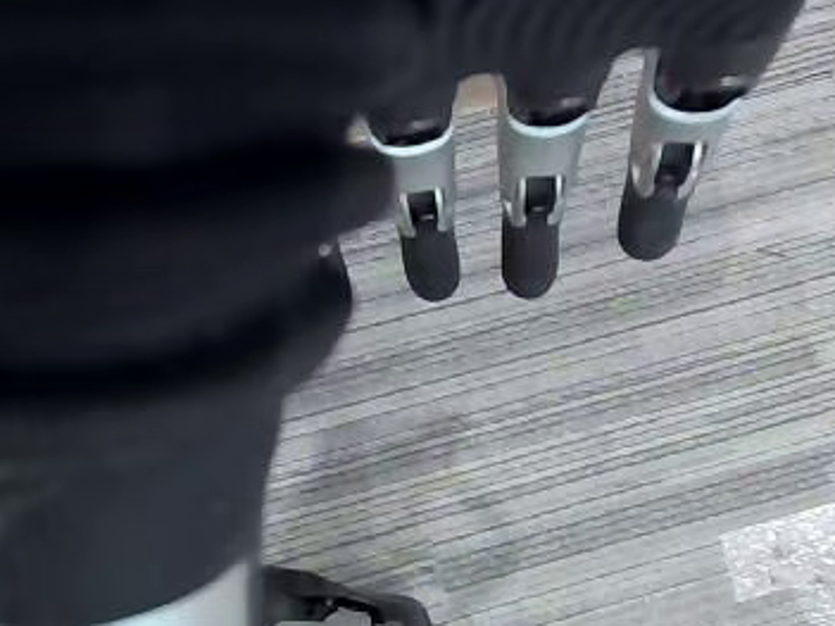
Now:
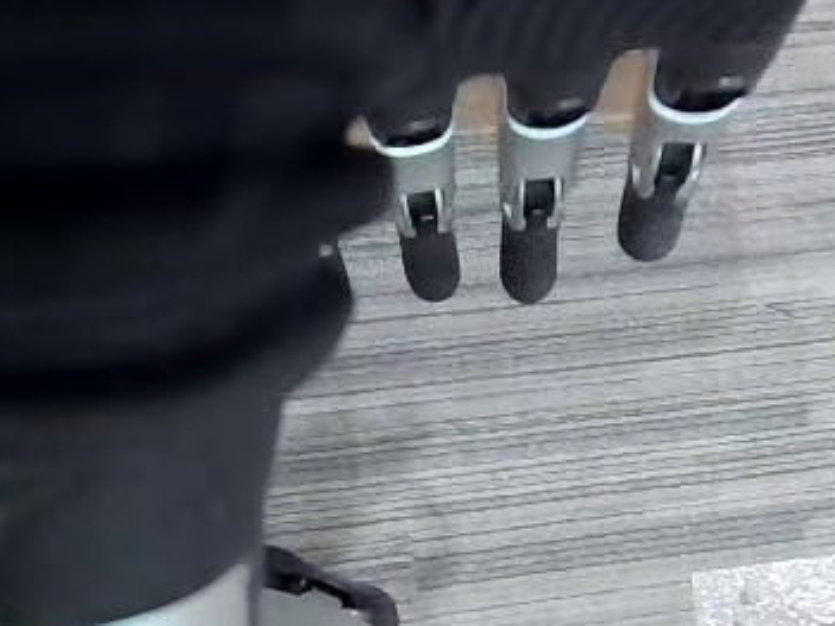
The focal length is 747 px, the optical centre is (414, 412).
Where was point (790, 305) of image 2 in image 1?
[782, 247]
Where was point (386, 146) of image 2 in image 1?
on the gripper
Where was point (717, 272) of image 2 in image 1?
[702, 224]
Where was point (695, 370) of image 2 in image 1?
[694, 328]
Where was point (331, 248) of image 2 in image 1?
on the gripper
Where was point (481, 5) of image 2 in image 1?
on the gripper
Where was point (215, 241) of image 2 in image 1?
on the gripper
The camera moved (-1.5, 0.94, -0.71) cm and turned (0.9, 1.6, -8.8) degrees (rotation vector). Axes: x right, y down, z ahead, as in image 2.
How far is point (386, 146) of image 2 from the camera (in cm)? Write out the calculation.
In image 1: it moves with the camera, so can't triangulate
Depth ≈ 13.8 cm
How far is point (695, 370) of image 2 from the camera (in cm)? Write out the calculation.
In image 1: (694, 328)
Lens distortion: small
Corrected for the turn = (694, 328) rotated by (-0.9, -1.6, 8.8) degrees = (679, 382)
Shift in x = 679 − 695 = -16 px
Pixels from centre = 679 − 414 = 265 px
Depth = (focal length × move right − pixels from centre × move ahead) ÷ shift = (747 × (-1.5) − 265 × (-0.71)) ÷ (-16) = (-1120.5 − (-188.15)) ÷ (-16) = -932.35 ÷ (-16) = 58.3 cm
